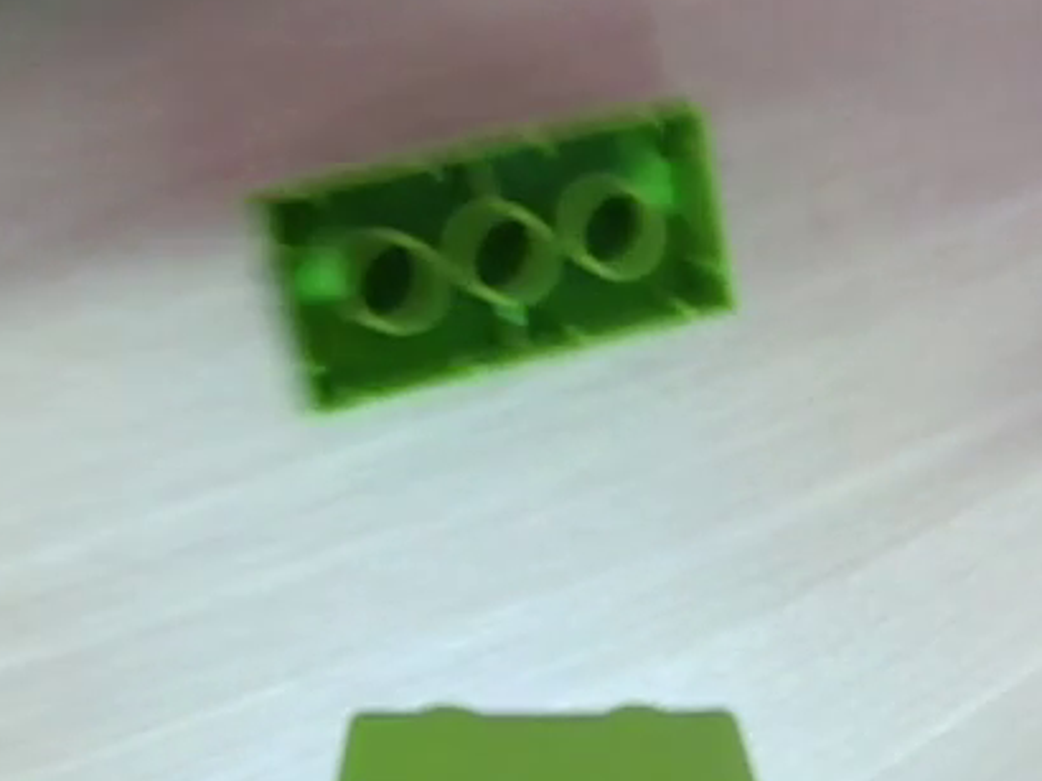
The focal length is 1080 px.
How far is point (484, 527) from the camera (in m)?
0.173
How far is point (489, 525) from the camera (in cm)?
17.4
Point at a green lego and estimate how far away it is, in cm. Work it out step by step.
Position in the image: (496, 253)
Opposite edges: (287, 305), (715, 196)
Size in the image = sqrt((715 - 287)**2 + (305 - 196)**2) = 442 px
True size ~ 6.1 cm
Distance = focal length * true size / size in the image = 1080 * 6.1 / 442 = 14.9 cm
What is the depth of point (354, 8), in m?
0.154
